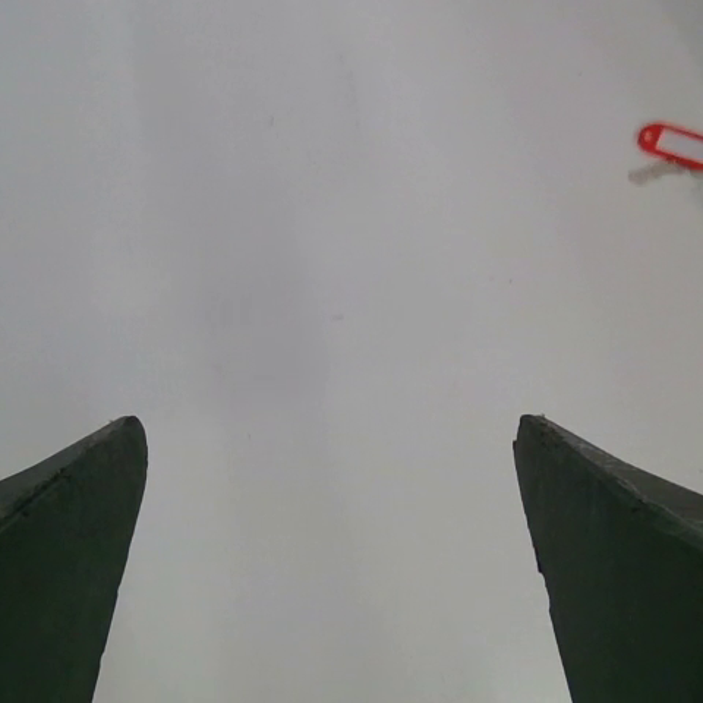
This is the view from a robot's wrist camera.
- the red tag at pixel [668, 142] left or right of hand: right
- the red tag at pixel [668, 142] forward separation from the fingertips along the approach axis (cm): 26.5
